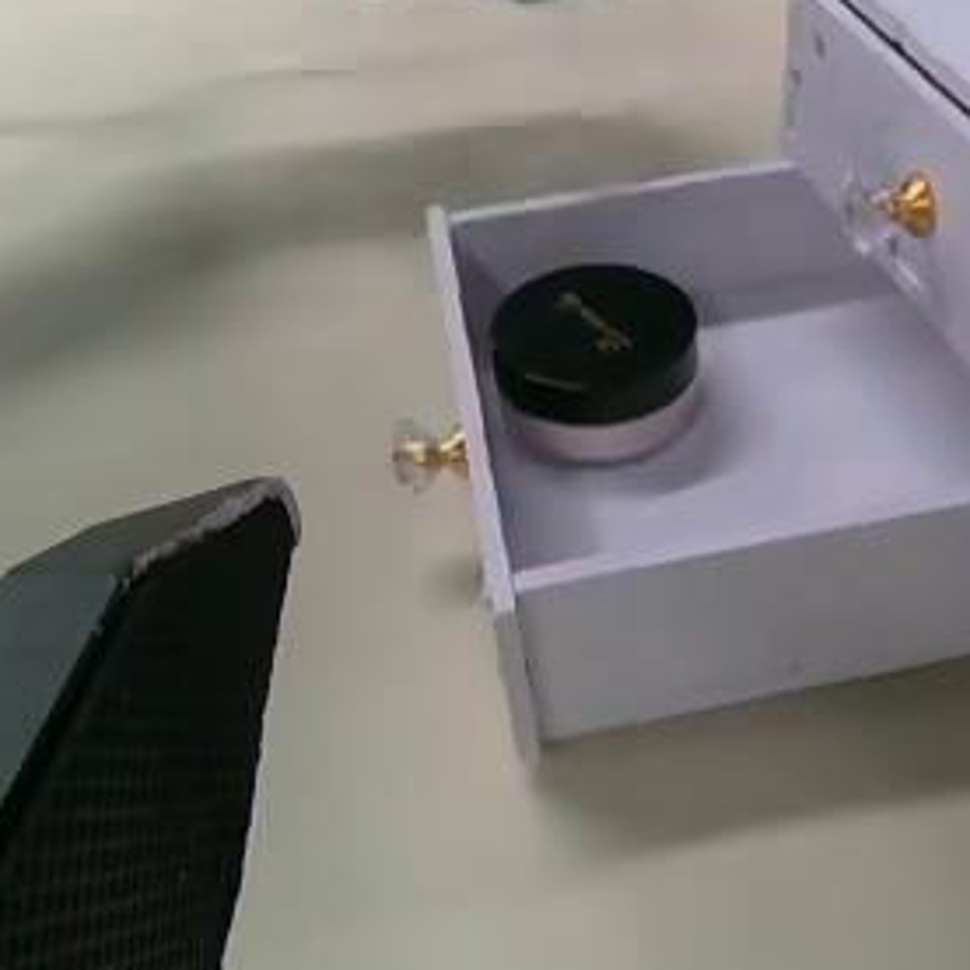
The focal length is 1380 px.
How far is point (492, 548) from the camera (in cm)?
27.0
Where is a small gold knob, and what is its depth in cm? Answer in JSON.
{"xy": [905, 204], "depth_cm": 30.0}
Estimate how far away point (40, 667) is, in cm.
6.6
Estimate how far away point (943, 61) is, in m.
0.290
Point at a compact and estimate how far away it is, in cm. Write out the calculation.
Position in the image: (593, 344)
Endpoints: (495, 368), (695, 359)
Size in pixels = √((695 - 495)² + (368 - 359)²) = 200 px
True size ≈ 4.9 cm
Depth = focal length × true size / size in pixels = 1380 × 4.9 / 200 = 33.8 cm
